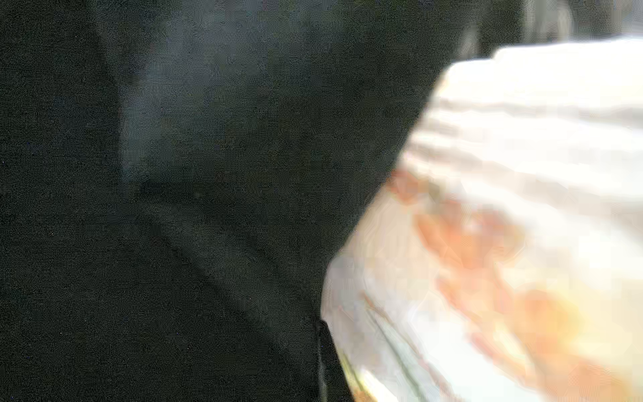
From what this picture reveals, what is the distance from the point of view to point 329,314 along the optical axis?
0.346ft
